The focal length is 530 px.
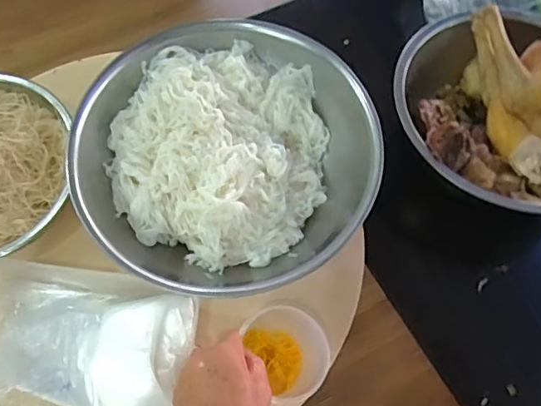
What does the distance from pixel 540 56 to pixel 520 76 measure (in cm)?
4.7

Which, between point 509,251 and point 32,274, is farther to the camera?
point 509,251

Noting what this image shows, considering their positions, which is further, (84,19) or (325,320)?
(84,19)

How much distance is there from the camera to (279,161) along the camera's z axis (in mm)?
620

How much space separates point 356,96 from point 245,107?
0.136 meters

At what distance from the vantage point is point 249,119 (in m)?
0.650

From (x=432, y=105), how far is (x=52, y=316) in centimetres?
55.4

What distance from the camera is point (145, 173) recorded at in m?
0.619

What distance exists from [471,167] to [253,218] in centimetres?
29.4

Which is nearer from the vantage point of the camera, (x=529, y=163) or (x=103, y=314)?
(x=103, y=314)

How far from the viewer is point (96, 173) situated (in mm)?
615

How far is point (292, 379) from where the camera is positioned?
57.2 cm

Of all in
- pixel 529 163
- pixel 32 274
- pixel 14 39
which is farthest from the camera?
pixel 14 39

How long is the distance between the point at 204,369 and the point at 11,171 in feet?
1.093

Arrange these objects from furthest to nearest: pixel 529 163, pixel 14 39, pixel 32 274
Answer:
pixel 14 39
pixel 529 163
pixel 32 274

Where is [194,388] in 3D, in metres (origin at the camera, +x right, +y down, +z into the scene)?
(-0.064, 0.157, 0.442)

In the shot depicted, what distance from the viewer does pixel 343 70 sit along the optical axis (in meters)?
0.647

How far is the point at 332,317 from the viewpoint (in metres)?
0.654

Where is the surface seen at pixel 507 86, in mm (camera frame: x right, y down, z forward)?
(287, -142, 668)

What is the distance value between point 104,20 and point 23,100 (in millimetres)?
1188

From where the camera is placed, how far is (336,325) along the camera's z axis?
65.5 centimetres

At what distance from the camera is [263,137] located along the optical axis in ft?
2.127

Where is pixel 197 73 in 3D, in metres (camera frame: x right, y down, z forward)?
(-0.091, -0.160, 0.649)
